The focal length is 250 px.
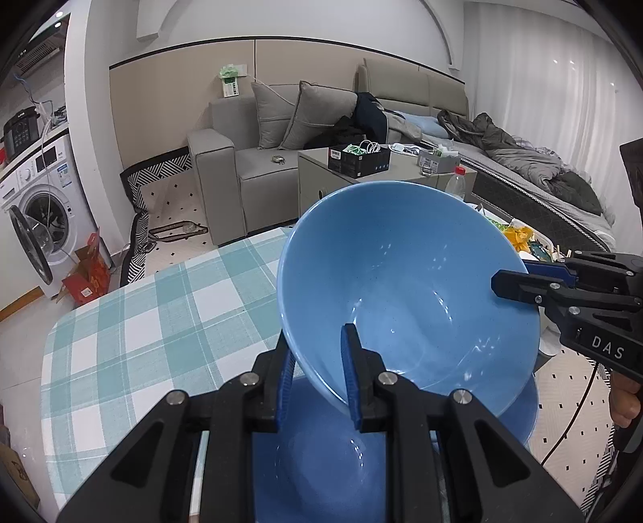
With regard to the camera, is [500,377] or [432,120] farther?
[432,120]

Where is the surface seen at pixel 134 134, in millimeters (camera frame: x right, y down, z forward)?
(-1256, -902, 1129)

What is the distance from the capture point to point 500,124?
204.1 centimetres

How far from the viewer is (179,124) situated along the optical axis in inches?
50.18

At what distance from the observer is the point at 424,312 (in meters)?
0.18

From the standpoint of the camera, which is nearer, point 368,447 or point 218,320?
point 368,447

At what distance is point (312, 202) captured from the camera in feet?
3.17

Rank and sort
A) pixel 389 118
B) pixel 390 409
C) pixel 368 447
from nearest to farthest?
pixel 390 409
pixel 368 447
pixel 389 118

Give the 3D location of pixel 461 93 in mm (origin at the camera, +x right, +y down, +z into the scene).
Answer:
(1814, -2222, 2180)

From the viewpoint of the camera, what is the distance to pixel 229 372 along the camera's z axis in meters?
0.30

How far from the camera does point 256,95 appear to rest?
1245mm

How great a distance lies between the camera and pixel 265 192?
1.14m

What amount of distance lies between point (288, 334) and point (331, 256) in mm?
77

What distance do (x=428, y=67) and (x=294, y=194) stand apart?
7.928 feet

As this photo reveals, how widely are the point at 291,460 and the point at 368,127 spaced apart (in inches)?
60.39

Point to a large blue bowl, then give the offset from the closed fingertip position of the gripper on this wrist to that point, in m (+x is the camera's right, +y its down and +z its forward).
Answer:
[406,282], offset (0.072, -0.023, 0.064)

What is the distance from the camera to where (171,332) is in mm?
336

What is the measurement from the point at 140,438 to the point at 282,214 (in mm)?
1293

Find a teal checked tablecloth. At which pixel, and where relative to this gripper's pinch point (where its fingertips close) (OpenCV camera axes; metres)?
(133,330), offset (-0.322, 0.074, 0.196)
